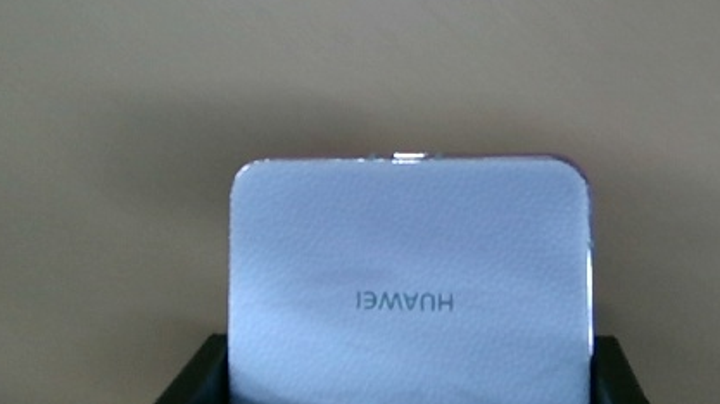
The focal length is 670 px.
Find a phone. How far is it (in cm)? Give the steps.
Location: (411, 332)
Edge pixels: (228, 333), (591, 333)
Apparent size = 591 − 228 = 363 px
Actual size ≈ 7.1 cm
Depth = focal length × actual size ÷ apparent size = 670 × 7.1 ÷ 363 = 13.1 cm
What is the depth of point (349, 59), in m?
0.197
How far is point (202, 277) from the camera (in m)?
0.201
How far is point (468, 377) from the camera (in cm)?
12.8
